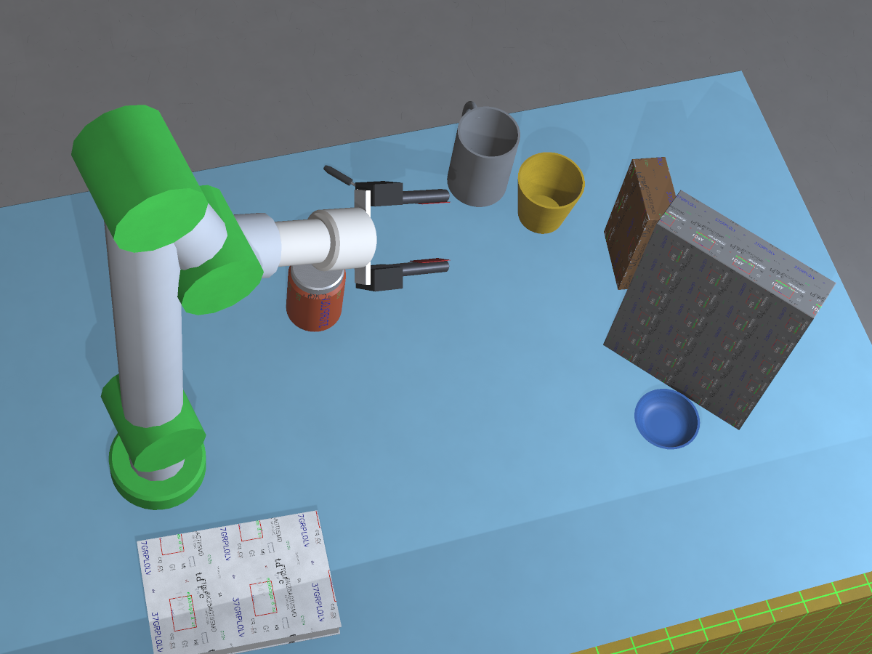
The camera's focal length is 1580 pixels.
the box located at (637, 214) camera distance - 1.98 m
deeper object, the spot at pixel (740, 288) vs the plug located at (338, 175) - the plug located at (338, 175)
camera range to the spot at pixel (460, 132) - 2.07 m
the cup located at (548, 191) observed depth - 2.13 m
the plug located at (338, 175) to the spot at pixel (538, 98) straight line - 0.97 m
the mug located at (478, 171) observed depth - 2.05 m
which farther the spot at pixel (626, 192) or the spot at pixel (538, 98) - the spot at pixel (538, 98)
